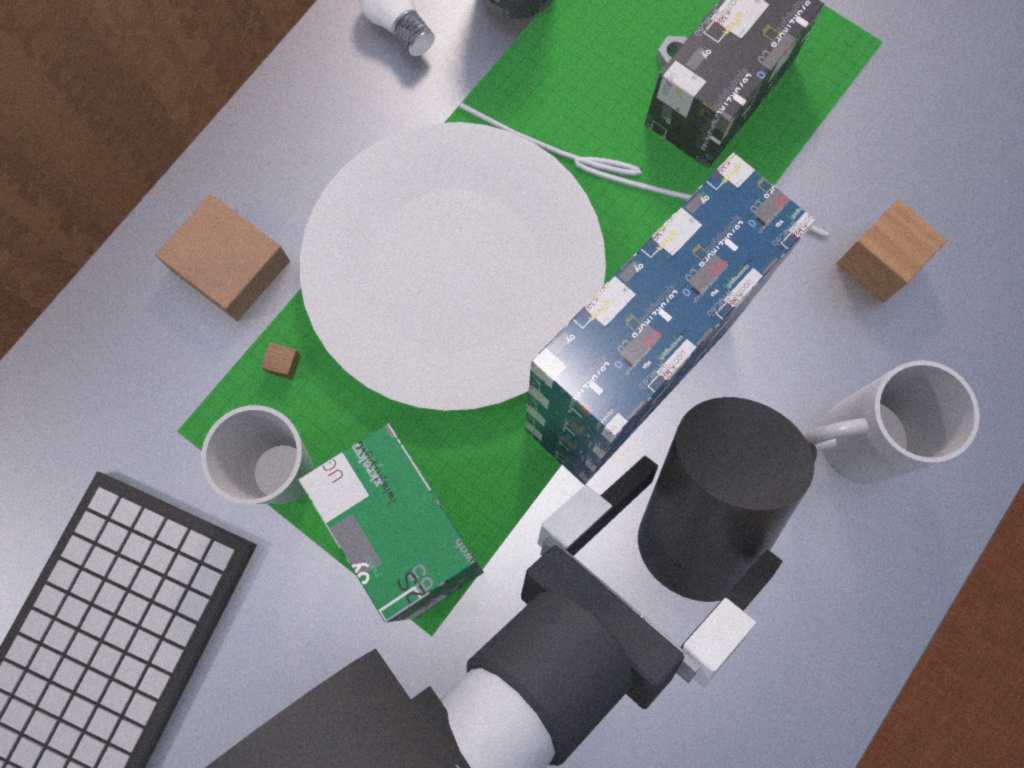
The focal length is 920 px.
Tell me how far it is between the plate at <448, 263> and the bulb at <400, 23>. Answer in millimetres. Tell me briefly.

Around 201 millimeters, point to point.

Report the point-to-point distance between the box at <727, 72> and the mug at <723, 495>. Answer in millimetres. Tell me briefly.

Roughly 332 millimeters.

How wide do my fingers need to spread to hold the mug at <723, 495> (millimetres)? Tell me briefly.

Around 81 millimeters, I'd say.

